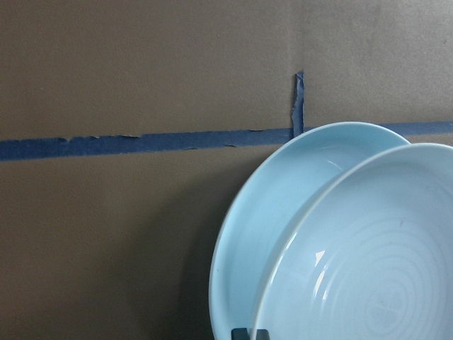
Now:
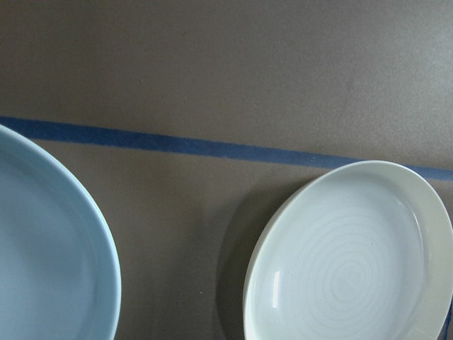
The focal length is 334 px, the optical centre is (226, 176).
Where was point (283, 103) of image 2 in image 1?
out of view
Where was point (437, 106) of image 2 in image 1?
out of view
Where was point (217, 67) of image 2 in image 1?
out of view
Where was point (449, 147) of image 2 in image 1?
out of view
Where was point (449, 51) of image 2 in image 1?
out of view
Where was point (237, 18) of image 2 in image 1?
out of view
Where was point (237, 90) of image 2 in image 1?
out of view
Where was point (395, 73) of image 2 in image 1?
out of view
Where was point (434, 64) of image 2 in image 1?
out of view
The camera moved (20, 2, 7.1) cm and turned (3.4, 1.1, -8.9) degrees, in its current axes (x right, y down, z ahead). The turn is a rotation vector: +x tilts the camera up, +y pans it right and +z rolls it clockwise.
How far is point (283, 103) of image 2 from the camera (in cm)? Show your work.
In image 1: out of view, so can't triangulate
Depth ~ 21.7 cm
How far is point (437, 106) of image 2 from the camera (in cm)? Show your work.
In image 1: out of view, so can't triangulate
Depth ~ 26.7 cm
